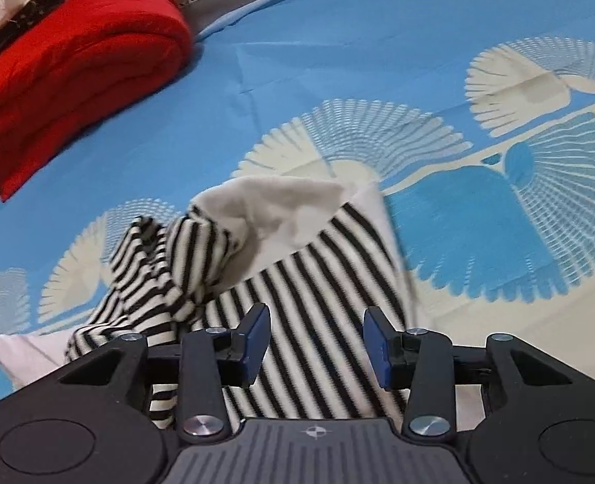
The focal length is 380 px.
The folded red blanket at (x=75, y=69) is at a depth of 537 mm.
The range from the camera to pixel (x=532, y=39) is 375 mm.
Taking depth into account, pixel (x=377, y=157) and the folded red blanket at (x=75, y=69) are 543 mm apart.
The direct distance between pixel (x=235, y=392) and pixel (x=394, y=79) works out to 374 mm.
The segment joining pixel (x=335, y=297) and pixel (x=532, y=39) has a length of 413 mm.
Between pixel (x=377, y=157) and pixel (x=335, y=297), the one that comes first in depth is pixel (x=335, y=297).
Measured from the camera, the closer of pixel (x=235, y=392) and pixel (x=537, y=29) is pixel (x=235, y=392).
